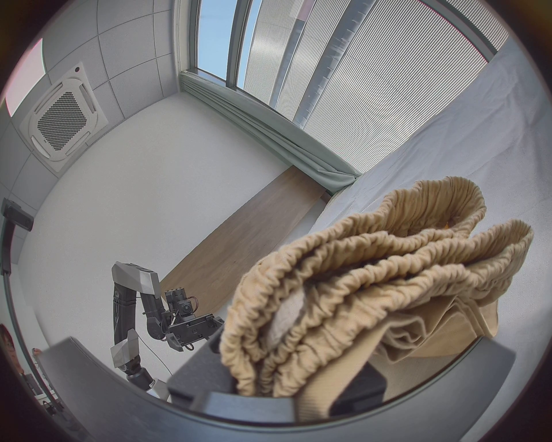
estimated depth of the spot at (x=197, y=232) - 0.981 m
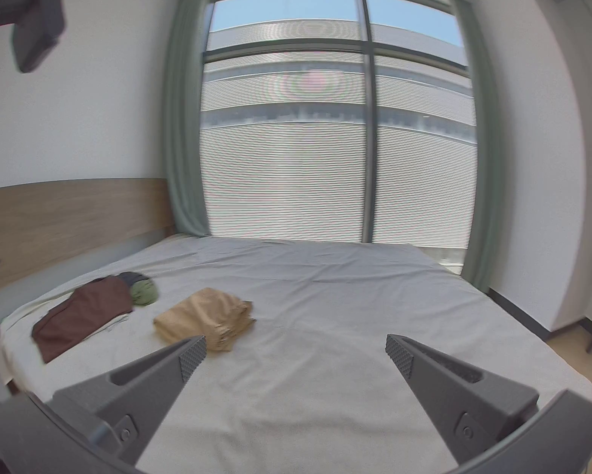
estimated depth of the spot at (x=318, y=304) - 0.642 m
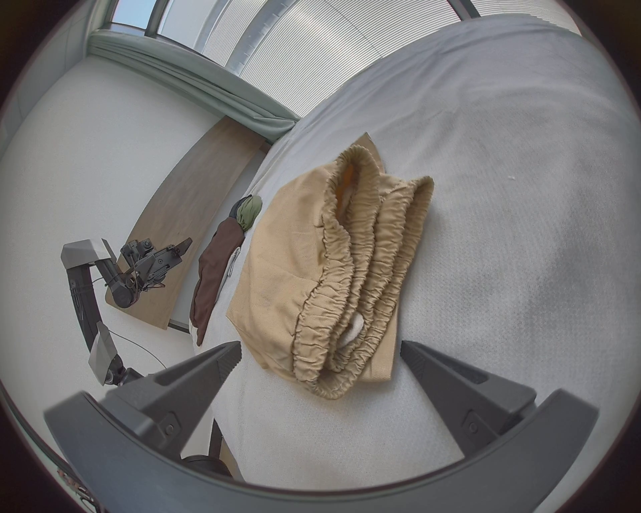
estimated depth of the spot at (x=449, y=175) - 0.103 m
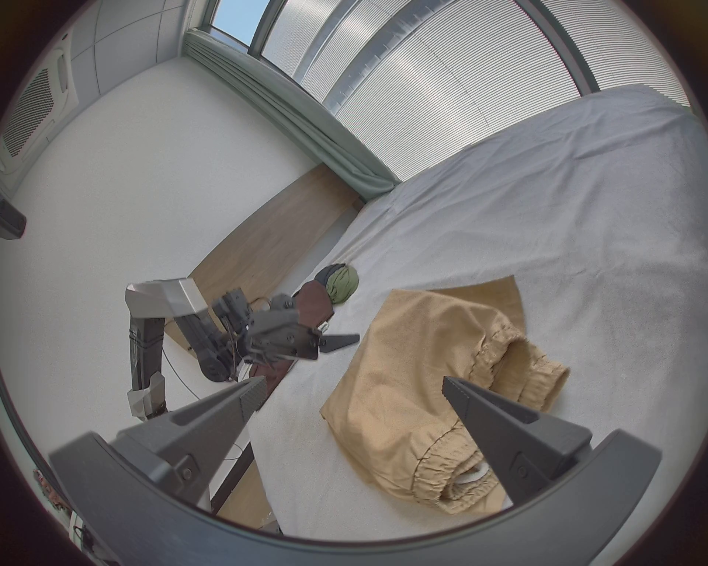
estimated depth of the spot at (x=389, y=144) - 1.056 m
